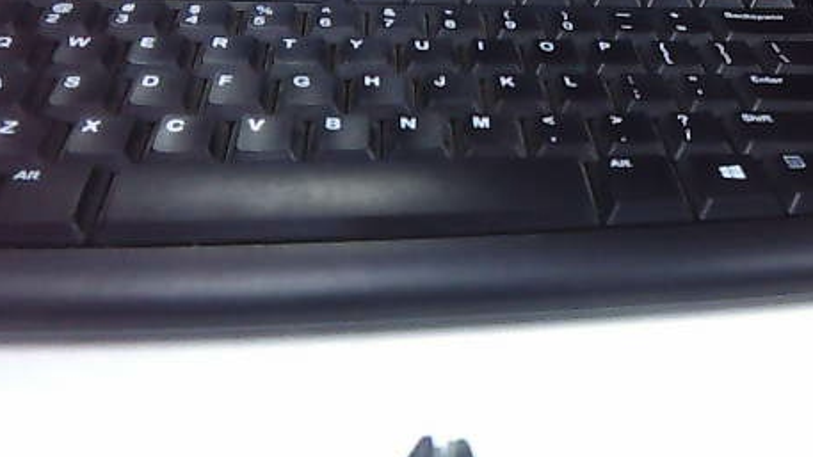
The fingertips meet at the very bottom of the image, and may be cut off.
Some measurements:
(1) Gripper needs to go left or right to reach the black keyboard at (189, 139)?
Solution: Left.
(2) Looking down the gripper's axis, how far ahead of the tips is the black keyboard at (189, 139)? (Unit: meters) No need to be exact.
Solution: 0.10 m more.
